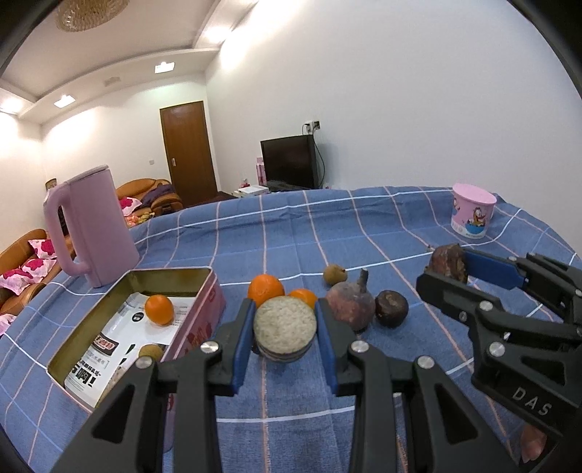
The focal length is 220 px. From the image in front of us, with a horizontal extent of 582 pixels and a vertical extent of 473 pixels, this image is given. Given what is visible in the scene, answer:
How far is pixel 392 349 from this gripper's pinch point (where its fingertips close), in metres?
0.12

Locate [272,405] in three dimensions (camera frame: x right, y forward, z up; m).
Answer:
(-0.009, 0.138, -0.119)

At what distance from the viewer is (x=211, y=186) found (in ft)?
13.88

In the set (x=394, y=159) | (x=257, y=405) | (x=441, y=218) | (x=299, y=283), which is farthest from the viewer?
(x=394, y=159)

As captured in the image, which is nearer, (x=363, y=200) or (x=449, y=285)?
(x=449, y=285)

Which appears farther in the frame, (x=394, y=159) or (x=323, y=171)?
(x=323, y=171)

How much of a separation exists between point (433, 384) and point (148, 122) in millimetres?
4600

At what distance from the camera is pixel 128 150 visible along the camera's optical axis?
3005mm

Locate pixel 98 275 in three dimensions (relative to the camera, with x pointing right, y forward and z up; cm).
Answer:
(-35.3, 30.8, -5.0)

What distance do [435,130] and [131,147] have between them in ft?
14.31

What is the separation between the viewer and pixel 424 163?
3.146 feet

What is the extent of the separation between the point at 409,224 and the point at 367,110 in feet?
3.69

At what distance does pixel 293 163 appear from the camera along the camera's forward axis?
1.75 metres

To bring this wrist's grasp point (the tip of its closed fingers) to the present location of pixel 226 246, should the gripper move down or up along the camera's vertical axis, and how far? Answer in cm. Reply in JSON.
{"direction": "up", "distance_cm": 3.8}

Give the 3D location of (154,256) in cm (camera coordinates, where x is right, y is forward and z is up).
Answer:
(-26.3, 39.6, -1.6)

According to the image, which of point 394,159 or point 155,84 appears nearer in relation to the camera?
point 394,159

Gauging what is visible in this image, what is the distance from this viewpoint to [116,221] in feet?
1.10

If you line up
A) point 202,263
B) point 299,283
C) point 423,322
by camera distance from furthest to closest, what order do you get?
point 202,263 > point 299,283 > point 423,322

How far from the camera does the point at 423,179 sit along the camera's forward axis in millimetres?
1004

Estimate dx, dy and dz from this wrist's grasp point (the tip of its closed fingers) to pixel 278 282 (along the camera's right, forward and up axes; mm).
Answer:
(-6, 95, 0)

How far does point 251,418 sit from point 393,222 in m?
0.40

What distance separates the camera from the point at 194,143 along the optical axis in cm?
372.7

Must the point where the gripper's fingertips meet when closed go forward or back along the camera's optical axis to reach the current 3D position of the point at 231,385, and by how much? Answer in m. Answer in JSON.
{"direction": "back", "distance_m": 0.067}

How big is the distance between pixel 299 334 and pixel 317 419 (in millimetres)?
85

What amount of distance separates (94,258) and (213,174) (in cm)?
430.7

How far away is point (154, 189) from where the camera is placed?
305.5 cm

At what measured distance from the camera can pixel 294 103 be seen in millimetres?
1647
